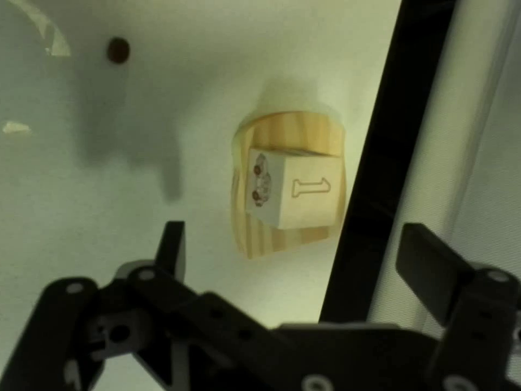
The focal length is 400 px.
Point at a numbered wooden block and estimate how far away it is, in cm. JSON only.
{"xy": [297, 187], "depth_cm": 16.5}
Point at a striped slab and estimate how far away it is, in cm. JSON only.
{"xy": [297, 131], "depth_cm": 19.6}
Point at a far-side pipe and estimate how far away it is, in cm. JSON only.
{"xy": [442, 158], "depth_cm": 26.4}
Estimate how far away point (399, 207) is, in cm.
28.5
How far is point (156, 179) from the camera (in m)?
0.18
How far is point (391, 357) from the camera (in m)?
0.09
